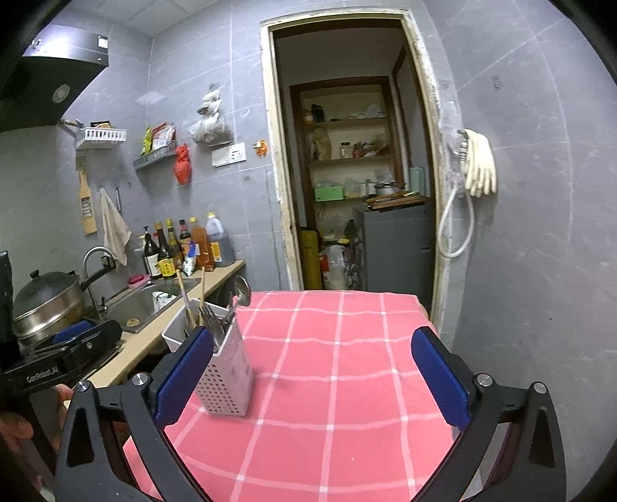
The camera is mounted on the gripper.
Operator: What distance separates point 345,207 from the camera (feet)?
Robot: 7.4 ft.
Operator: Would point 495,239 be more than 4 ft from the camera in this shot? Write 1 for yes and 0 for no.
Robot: 0
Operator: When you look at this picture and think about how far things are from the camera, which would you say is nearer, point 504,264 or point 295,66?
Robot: Point 504,264.
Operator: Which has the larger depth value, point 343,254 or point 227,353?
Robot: Point 343,254.
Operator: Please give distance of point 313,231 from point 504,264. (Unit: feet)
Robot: 4.9 ft.
